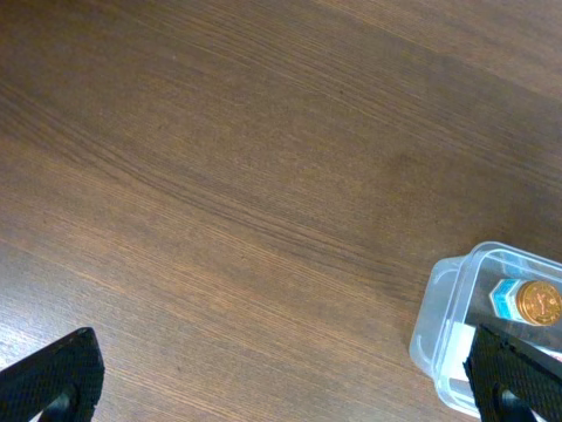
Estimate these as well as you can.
I'd like to know the distance between the spot at (353, 197) and the spot at (464, 89).
A: 0.092 meters
B: 0.180 meters
C: 0.354 meters
D: 0.047 meters
-> B
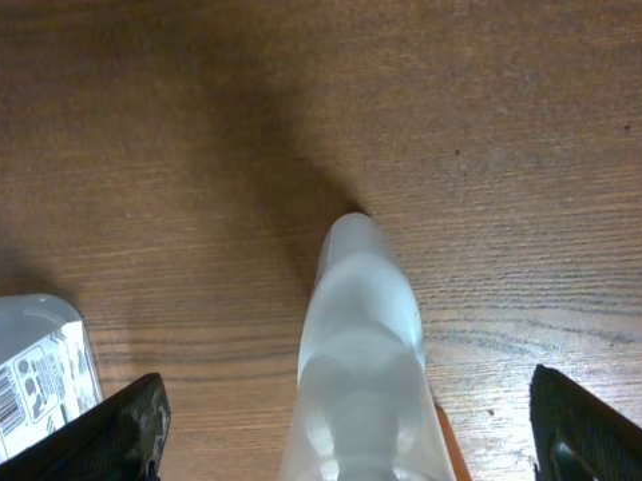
I'd like to know the distance between the spot at (165, 95) and the spot at (351, 58).
A: 0.285 meters
B: 0.154 meters
C: 0.045 meters
D: 0.083 meters
-> D
